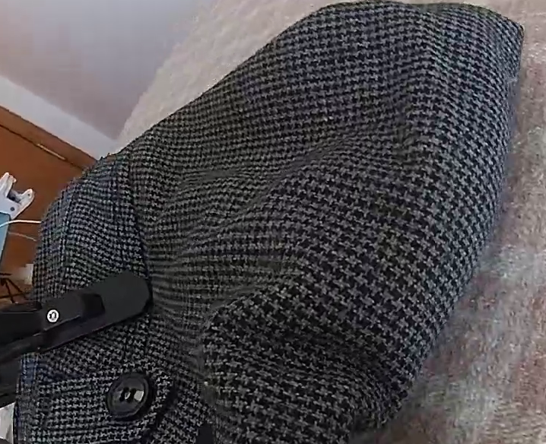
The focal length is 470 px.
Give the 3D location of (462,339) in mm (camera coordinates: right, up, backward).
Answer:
(46, -27, -104)

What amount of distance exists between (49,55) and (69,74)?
0.269 ft

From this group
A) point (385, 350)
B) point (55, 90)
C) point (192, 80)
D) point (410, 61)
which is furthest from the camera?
point (55, 90)

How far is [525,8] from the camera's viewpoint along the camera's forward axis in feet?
0.471

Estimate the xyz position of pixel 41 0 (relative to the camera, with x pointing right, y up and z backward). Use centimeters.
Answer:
(-47.0, 49.3, -82.4)

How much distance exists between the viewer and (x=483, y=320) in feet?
0.338

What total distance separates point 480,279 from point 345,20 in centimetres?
7.7

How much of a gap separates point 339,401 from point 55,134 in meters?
1.705

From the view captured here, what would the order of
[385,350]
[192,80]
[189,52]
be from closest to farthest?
[385,350] < [192,80] < [189,52]

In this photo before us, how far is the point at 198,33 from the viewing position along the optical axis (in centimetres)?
47.6

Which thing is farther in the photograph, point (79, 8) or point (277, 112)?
point (79, 8)

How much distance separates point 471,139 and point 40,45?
1.207 meters

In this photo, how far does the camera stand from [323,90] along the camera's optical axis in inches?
4.70

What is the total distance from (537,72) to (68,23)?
100.0 centimetres

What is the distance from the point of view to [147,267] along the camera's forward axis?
0.425 feet

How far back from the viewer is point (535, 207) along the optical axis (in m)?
0.107

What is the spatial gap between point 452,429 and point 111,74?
1119 mm

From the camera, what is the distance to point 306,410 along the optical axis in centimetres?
7.4

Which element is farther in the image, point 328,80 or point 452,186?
point 328,80

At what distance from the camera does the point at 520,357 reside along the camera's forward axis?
91 mm

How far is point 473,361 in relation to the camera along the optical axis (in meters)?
0.099

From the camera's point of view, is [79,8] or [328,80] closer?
[328,80]

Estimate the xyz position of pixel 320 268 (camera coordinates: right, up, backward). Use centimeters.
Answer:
(0.9, -0.8, -8.4)
